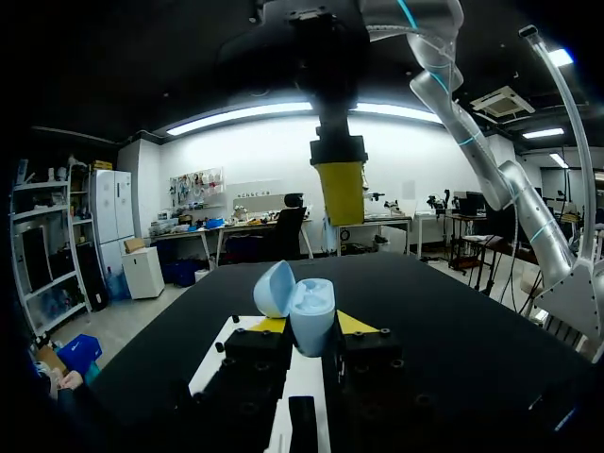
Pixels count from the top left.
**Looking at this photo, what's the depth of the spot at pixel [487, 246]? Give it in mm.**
682

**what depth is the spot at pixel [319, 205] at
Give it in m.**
3.052

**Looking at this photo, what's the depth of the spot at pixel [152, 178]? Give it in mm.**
2627

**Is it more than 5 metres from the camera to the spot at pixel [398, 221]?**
No.

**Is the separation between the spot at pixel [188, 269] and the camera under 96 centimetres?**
No.

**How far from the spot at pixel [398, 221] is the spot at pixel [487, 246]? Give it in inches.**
63.3

